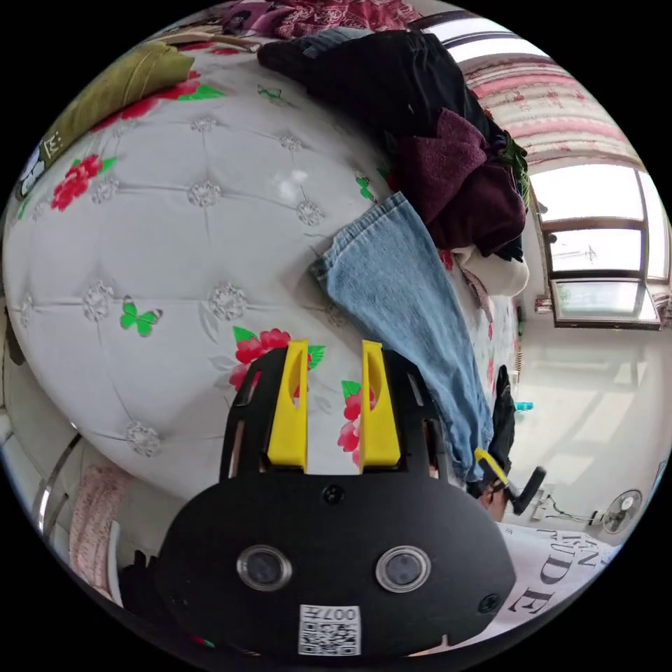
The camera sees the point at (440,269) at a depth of 326 mm.
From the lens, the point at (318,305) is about 200 mm away.
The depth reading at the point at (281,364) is 97 mm.
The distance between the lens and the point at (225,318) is 147 mm.
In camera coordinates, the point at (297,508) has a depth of 41 mm.
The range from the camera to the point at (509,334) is 1077 mm.
